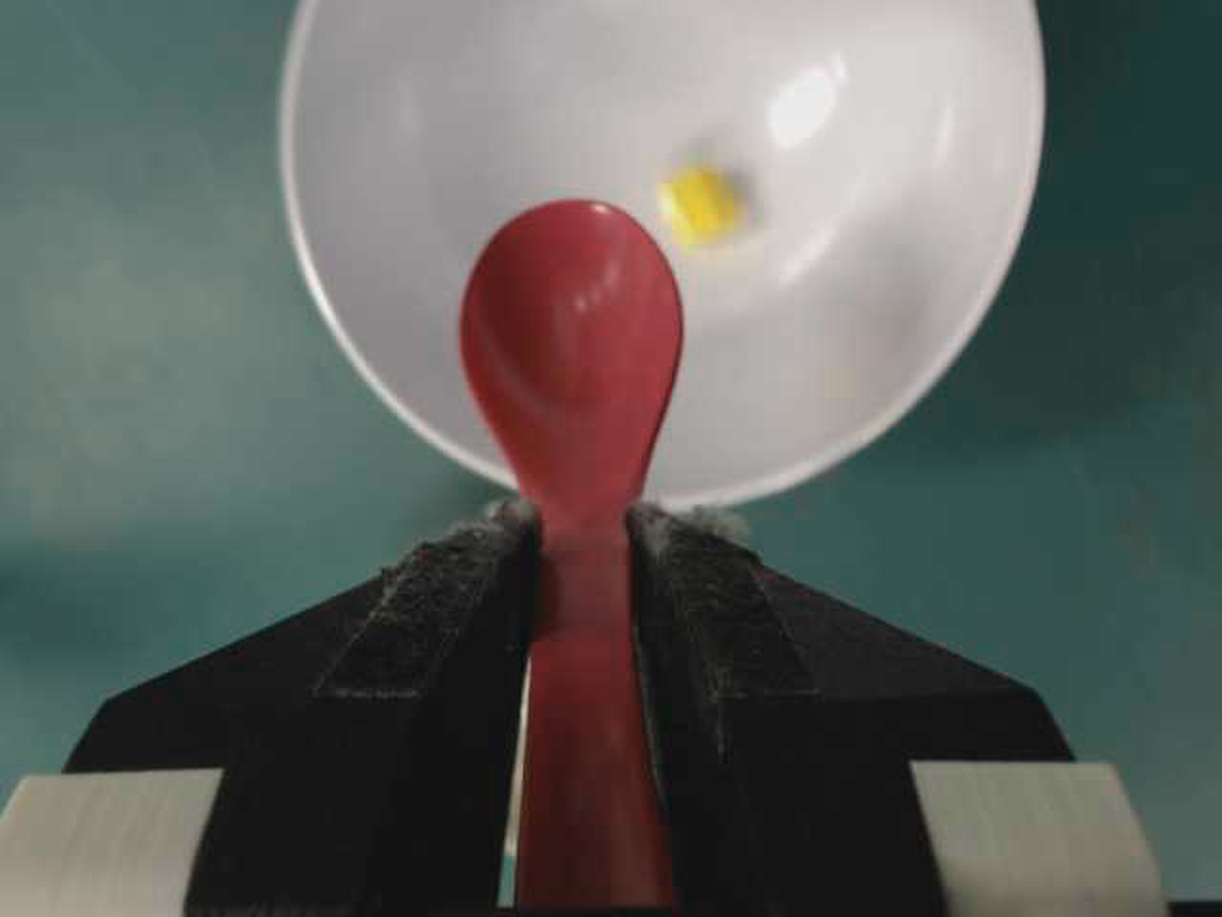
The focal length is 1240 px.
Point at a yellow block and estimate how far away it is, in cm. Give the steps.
Position in the image: (697, 201)
Opposite edges: (685, 167), (719, 242)
Size in the image = √((719 − 685)² + (242 − 167)²) = 82 px
Actual size ≈ 1.9 cm
Depth = focal length × actual size ÷ size in the image = 1240 × 1.9 ÷ 82 = 28.7 cm
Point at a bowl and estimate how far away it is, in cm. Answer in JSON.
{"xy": [898, 363], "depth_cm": 23.8}
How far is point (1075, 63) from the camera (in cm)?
26.6
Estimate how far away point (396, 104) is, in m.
0.264
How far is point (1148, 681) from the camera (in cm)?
29.5
